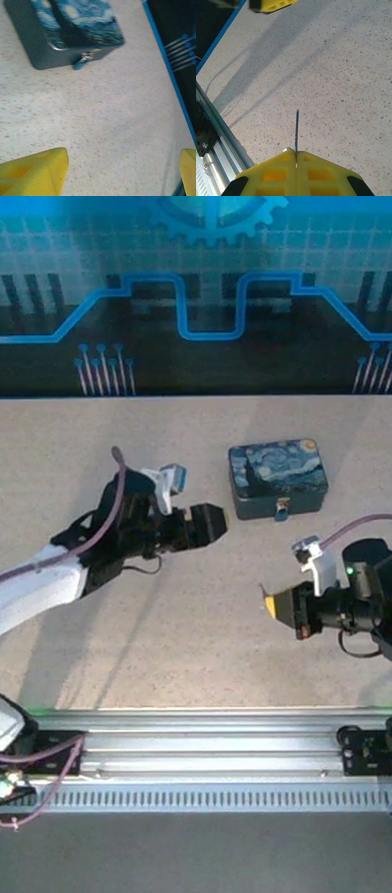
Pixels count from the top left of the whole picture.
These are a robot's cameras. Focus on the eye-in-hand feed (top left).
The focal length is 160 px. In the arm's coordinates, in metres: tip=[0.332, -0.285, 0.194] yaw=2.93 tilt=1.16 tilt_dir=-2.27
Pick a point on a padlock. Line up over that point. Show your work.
Padlock: pixel (85, 58)
Where the gripper would land: (23, 166)
Error right in the picture ~ 0.043 m
Error up in the picture ~ 0.182 m
Picture right, in the arm's axes = (cos(yaw), sin(yaw)) = (cos(2.93), sin(2.93)) = (-0.978, 0.210)
Picture up, in the arm's axes = (-sin(yaw), cos(yaw)) = (-0.210, -0.978)
Move = error right * picture right + error up * picture up = 0.043 * (-0.978, 0.210) + 0.182 * (-0.210, -0.978) = (-0.080, -0.169) m
Target = tip + move = (0.332, -0.285) + (-0.080, -0.169) = (0.252, -0.454) m
Length of the move = sqrt((-0.080)**2 + (-0.169)**2) = 0.187 m
Lined up already (within 0.02 m)? 0.187 >= 0.02, so no
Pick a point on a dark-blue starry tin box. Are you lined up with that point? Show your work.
Dark-blue starry tin box: pixel (72, 29)
Where the gripper would land: (23, 166)
Error right in the picture ~ -0.006 m (measured parallel to the ground, though from here the point appears right of the landing spot)
Error up in the picture ~ 0.186 m
Picture right, in the arm's axes = (cos(yaw), sin(yaw)) = (cos(2.93), sin(2.93)) = (-0.978, 0.210)
Picture up, in the arm's axes = (-sin(yaw), cos(yaw)) = (-0.210, -0.978)
Move = error right * picture right + error up * picture up = -0.006 * (-0.978, 0.210) + 0.186 * (-0.210, -0.978) = (-0.033, -0.183) m
Target = tip + move = (0.332, -0.285) + (-0.033, -0.183) = (0.299, -0.468) m
Length of the move = sqrt((-0.033)**2 + (-0.183)**2) = 0.186 m
Lined up (within 0.02 m)? 0.186 >= 0.02, so no
